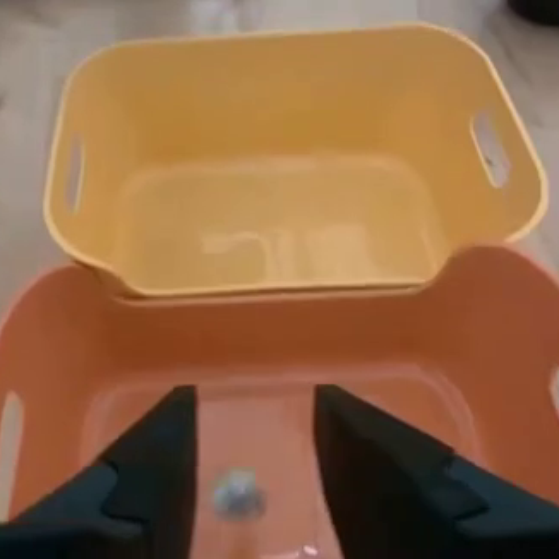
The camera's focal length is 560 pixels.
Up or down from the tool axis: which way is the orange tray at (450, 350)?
Down
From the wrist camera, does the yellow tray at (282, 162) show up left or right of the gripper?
Right
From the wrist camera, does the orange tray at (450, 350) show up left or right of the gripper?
Right
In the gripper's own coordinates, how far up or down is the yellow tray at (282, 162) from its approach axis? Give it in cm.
Up 2.4 centimeters
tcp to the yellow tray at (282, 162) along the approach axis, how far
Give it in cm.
24.4 centimeters
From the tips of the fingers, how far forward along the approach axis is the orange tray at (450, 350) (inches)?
4.7 inches
